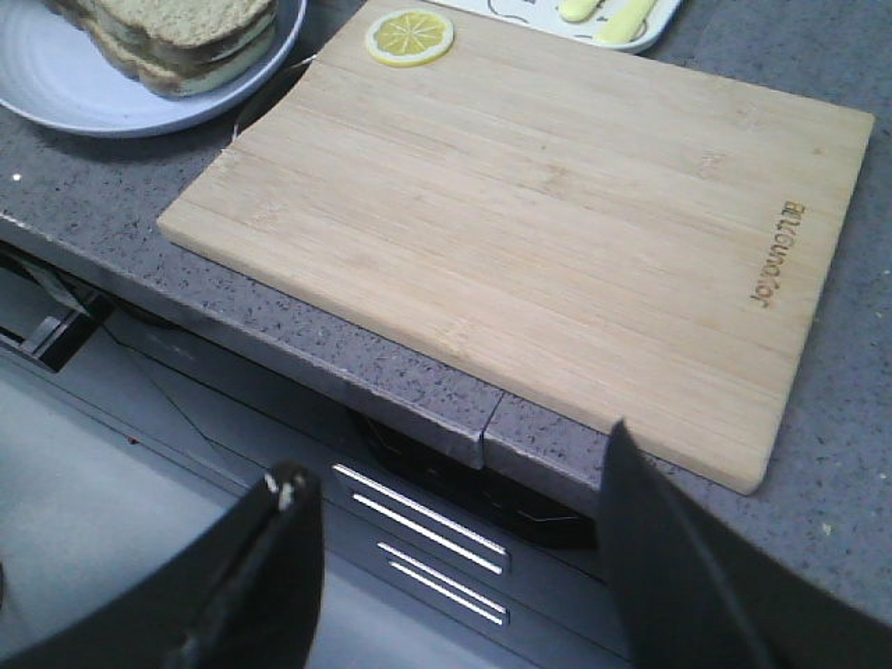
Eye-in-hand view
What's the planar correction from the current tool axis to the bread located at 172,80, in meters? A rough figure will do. Shift 0.18 m left and 0.06 m up.
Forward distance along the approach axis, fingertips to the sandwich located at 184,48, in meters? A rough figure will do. Roughly 0.36 m ahead of the tips.
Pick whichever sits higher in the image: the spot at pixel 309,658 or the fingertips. In the image, the fingertips appear higher than the spot at pixel 309,658.
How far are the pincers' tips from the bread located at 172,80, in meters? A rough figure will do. My estimate: 0.42 m.
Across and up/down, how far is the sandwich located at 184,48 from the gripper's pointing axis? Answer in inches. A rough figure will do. You'd move 6 in left and 3 in up.
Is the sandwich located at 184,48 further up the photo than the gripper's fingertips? Yes.
